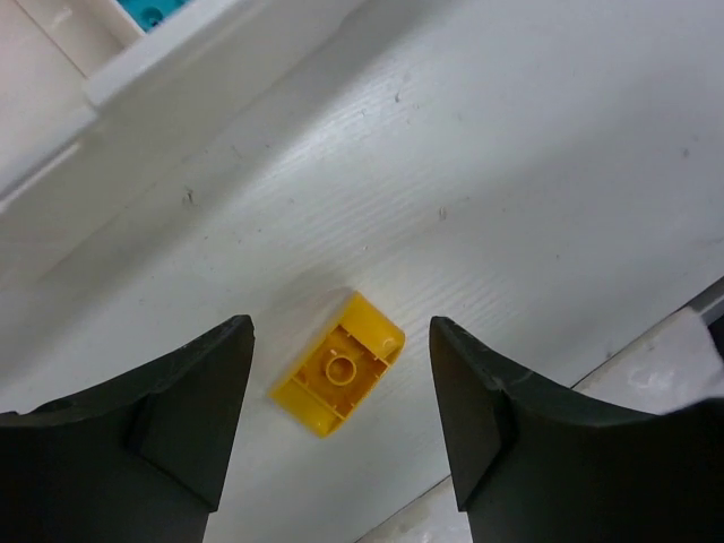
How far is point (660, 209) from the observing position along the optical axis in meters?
0.24

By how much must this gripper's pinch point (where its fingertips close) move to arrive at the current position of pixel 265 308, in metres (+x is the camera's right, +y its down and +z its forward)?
(-0.040, -0.002, 0.053)

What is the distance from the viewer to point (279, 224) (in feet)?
0.67

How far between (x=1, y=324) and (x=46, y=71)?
0.11m

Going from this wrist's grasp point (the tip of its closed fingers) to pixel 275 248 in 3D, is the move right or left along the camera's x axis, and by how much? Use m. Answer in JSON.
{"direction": "left", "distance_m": 0.035}

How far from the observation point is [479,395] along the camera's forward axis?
0.09 meters

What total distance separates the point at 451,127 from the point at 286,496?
193 millimetres

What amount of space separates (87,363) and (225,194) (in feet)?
0.31

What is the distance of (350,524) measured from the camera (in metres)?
0.21

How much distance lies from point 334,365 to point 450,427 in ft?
0.28

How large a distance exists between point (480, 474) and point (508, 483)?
17mm

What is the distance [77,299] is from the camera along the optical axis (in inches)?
7.41

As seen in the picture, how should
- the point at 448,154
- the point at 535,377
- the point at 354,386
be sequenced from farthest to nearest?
the point at 448,154
the point at 354,386
the point at 535,377

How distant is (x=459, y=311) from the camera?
21.9 cm

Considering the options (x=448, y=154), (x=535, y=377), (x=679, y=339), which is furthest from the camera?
(x=679, y=339)

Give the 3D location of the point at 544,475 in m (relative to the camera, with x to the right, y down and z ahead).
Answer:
(0.025, 0.028, 0.061)

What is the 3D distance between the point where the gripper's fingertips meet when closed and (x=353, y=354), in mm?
52

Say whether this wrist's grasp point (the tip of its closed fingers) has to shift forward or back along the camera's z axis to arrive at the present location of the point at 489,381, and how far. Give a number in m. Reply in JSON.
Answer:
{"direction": "back", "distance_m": 0.061}

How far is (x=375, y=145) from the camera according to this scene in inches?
8.28

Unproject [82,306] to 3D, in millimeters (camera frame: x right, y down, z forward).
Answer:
(-122, 12, 189)

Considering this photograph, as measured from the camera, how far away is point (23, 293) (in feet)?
0.60

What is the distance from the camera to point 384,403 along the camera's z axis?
213 millimetres

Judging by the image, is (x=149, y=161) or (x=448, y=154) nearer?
(x=149, y=161)

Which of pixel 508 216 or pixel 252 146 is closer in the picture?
pixel 252 146

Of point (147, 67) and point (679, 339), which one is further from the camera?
point (679, 339)

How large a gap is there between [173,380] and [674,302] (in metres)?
0.26

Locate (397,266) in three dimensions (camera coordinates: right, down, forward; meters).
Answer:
(0.016, -0.006, 0.213)
